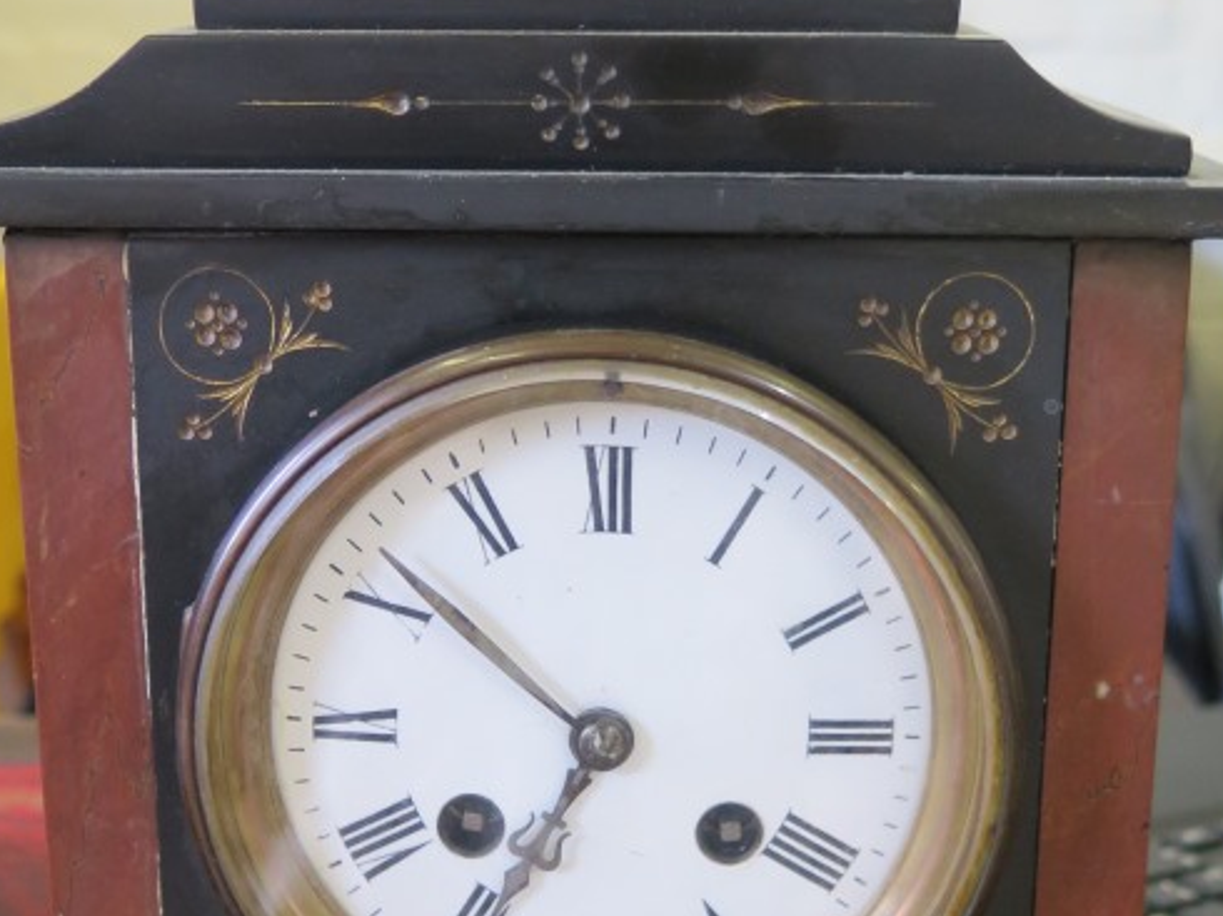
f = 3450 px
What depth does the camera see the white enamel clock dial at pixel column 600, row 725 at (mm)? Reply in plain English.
It's roughly 576 mm from the lens.

